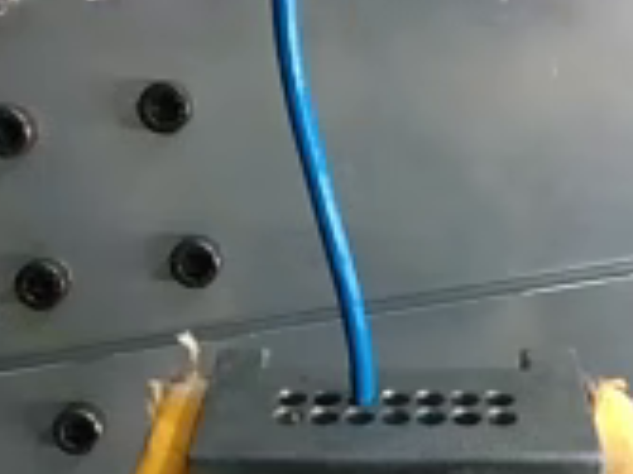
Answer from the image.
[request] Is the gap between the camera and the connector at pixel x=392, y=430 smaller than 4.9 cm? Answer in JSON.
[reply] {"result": false}
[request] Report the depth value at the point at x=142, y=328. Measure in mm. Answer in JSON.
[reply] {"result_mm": 229}
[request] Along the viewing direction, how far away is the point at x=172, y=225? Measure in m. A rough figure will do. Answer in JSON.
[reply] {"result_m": 0.23}
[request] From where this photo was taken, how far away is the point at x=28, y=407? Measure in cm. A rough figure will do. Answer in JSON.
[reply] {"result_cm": 23}
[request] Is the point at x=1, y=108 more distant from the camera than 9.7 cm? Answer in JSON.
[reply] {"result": true}
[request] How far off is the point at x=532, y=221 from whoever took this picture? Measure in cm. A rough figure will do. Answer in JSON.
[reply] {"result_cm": 22}
